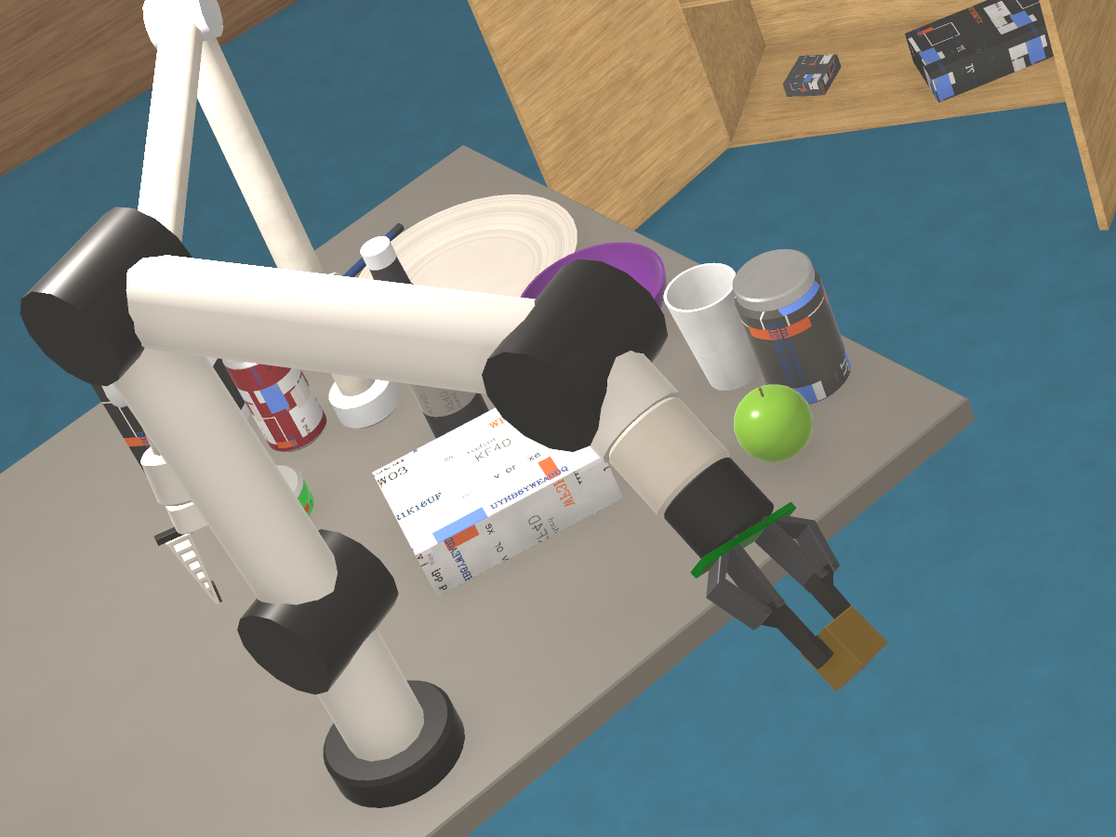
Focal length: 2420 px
Prompt: narrower than 3 centimeters, the jar at (790, 324)? Answer yes or no.
Response: No

Prompt: The jar at (790, 324), length end to end (cm)? Number only.
Response: 15

Prompt: Work out how far the cup at (712, 325) is from the camera's viewpoint. In cm, please. Number only.
Response: 225

Prompt: Between the cup at (712, 325) and the box at (489, 497), how far is it (cm)? Number only.
Response: 26

Prompt: Give the 3D distance separating the can at (279, 404) and the jar at (790, 324). In cm, please. Number only.
Response: 56

Prompt: Give me the depth of the box at (489, 497). In cm, please. Number only.
Response: 223

